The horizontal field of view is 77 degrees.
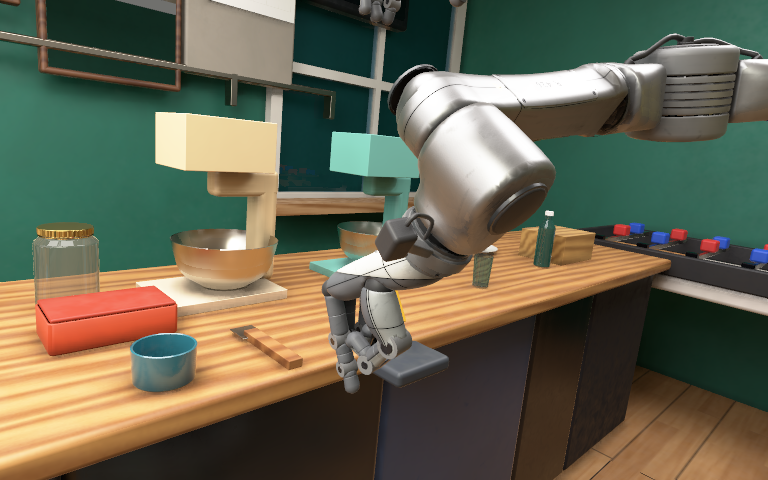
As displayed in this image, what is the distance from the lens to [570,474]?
6.830 ft

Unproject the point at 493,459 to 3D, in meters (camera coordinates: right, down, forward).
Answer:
(0.363, 0.728, 1.603)

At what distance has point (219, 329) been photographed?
1020 mm

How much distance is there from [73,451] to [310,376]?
1.222 feet

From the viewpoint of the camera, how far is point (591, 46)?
11.123ft

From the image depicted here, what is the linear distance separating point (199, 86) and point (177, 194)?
0.624 m

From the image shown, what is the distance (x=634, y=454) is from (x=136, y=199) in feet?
9.267

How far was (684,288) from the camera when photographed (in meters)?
2.302

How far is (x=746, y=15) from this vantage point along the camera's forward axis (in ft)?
9.037

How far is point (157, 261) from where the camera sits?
2766mm

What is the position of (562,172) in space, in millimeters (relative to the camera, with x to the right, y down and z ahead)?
(1330, -503, 3604)

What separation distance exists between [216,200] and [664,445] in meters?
2.755

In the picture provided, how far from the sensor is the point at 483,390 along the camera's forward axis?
4.816 feet

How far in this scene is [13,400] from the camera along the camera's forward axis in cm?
70.1

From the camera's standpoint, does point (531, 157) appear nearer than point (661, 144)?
Yes

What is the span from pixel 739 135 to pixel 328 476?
3.021 m

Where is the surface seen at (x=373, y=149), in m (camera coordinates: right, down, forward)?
(-0.030, -0.259, 1.385)

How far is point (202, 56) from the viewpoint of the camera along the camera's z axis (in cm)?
257.7

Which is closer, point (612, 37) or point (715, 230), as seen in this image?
point (715, 230)

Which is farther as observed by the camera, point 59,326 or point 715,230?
point 715,230

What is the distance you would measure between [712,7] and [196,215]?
330.0 centimetres

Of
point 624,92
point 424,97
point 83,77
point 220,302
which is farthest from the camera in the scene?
point 83,77

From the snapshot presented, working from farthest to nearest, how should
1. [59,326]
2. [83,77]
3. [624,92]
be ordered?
[83,77] → [59,326] → [624,92]
